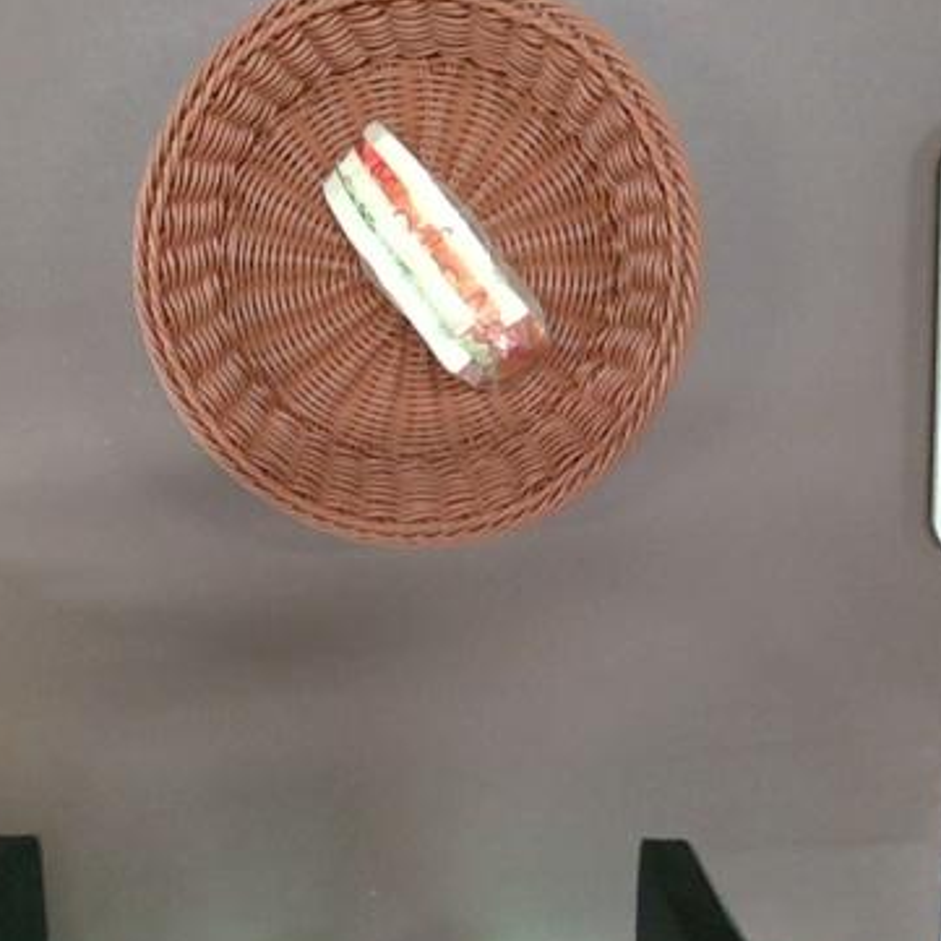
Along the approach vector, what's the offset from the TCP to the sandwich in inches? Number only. 13.2
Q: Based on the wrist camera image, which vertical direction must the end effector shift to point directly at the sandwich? up
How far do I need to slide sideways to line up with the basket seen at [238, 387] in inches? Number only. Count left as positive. +3.6
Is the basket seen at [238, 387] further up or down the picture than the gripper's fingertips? up
